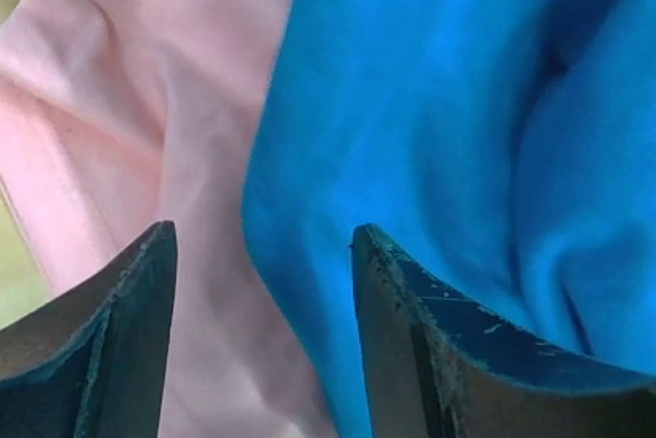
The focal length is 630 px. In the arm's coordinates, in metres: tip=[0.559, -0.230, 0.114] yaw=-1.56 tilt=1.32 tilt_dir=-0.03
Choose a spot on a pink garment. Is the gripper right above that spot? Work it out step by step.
Pink garment: pixel (116, 93)
Where the gripper would land: (251, 269)
Offset right in the picture ≈ -0.045 m
Offset up in the picture ≈ 0.068 m
Picture right, in the arm's axes = (cos(yaw), sin(yaw)) = (cos(-1.56), sin(-1.56)) = (0.011, -1.000)
Picture up, in the arm's axes = (-sin(yaw), cos(yaw)) = (1.000, 0.011)
Move = offset right · picture right + offset up · picture up = -0.045 · (0.011, -1.000) + 0.068 · (1.000, 0.011) = (0.068, 0.046) m
Target = tip + move = (0.559, -0.230) + (0.068, 0.046) = (0.627, -0.184) m
Length of the move = √(0.068² + 0.046²) = 0.082 m
Lined up (within 0.02 m)? 0.082 ≥ 0.02, so no
